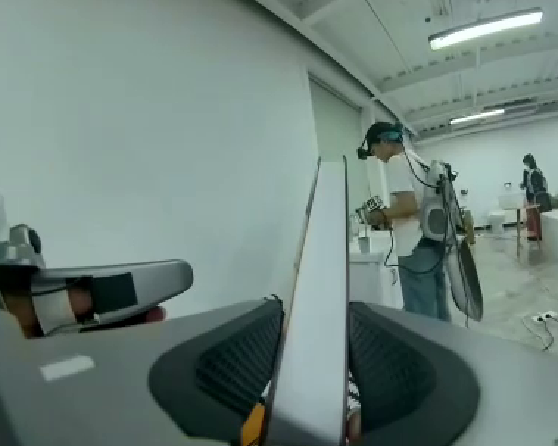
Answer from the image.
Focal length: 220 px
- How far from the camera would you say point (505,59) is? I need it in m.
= 1.5
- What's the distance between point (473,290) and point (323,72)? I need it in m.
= 2.4
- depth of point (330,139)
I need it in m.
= 2.3
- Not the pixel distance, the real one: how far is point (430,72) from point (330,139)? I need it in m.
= 1.8
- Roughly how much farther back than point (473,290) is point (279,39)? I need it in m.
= 0.8
